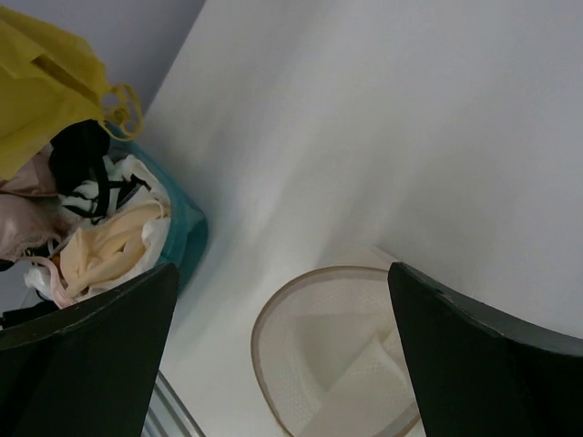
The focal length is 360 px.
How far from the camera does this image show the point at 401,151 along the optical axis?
0.382 m

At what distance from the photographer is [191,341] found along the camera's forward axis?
48.2 cm

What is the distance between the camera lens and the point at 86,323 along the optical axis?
0.271 feet

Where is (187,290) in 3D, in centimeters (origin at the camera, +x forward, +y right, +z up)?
(50.8, -14.9, -9.9)

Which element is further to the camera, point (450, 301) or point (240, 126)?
point (240, 126)

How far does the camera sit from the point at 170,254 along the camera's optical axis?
42.3cm

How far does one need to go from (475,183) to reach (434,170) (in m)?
0.042

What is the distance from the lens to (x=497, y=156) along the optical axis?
330mm

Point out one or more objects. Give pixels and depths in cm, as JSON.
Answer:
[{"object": "bra", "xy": [24, 224], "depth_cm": 44.9}]

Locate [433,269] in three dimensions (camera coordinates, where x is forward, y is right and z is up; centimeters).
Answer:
(33.7, 13.4, -4.5)

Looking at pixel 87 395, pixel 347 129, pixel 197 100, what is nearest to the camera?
pixel 87 395

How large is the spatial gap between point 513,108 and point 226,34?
466 mm

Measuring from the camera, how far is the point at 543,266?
291 millimetres

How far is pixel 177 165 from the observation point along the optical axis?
23.10 inches

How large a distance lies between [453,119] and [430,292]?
305mm

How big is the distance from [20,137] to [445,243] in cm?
39.2

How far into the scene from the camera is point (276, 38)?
529mm
